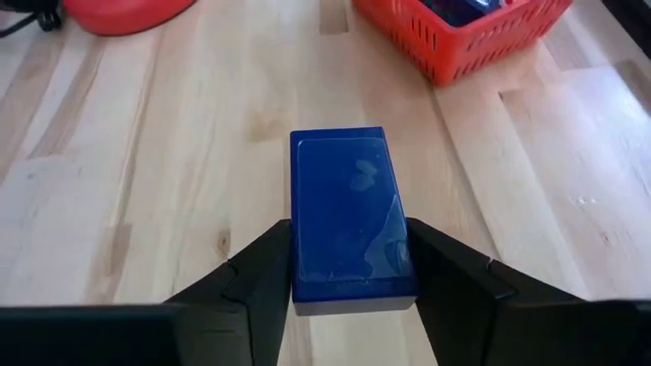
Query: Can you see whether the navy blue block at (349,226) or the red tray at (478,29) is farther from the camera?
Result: the red tray
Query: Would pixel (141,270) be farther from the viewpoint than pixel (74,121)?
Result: no
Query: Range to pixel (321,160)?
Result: approx. 11.1 cm
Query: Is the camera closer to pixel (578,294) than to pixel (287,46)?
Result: yes
